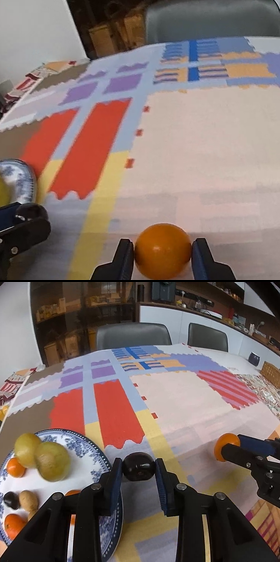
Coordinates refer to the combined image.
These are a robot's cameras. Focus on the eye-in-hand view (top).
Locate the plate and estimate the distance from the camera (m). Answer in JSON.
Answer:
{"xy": [18, 176], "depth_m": 0.260}

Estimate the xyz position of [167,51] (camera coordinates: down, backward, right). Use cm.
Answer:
(-19.6, -48.7, 5.5)

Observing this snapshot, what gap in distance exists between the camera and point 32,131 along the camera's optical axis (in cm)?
36.5

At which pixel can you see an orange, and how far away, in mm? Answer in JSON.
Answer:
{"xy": [163, 251], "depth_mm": 103}

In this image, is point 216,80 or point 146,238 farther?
point 216,80

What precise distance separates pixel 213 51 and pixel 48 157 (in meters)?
0.360

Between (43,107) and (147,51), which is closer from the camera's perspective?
(43,107)

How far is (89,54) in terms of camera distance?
124.6cm

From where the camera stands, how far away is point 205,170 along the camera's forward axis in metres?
0.199

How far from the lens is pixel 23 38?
1499 mm

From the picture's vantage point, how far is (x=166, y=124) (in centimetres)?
26.8

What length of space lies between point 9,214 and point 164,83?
282mm

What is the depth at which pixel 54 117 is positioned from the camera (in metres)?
0.379

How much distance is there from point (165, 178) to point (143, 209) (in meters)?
0.036

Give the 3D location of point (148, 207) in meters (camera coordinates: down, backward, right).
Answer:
(0.055, -0.185, 0.007)

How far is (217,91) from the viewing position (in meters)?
0.303

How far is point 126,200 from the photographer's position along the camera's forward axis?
198 millimetres

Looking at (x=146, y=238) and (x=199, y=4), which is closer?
(x=146, y=238)

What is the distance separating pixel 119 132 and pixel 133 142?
0.032 m
